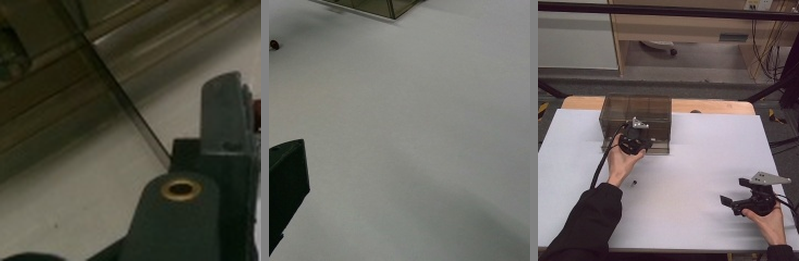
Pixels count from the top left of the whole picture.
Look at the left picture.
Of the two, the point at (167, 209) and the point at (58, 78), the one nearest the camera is the point at (167, 209).
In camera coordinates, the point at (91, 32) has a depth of 17.1 centimeters.
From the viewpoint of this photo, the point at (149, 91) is 17.6 centimeters away.
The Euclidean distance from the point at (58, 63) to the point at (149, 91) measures 3.3 centimeters.
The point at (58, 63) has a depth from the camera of 16.8 centimeters.
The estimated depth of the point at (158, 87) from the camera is 17.7 centimeters.
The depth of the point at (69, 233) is 15.9 centimeters.
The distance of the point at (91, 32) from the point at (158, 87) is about 3.1 centimeters.
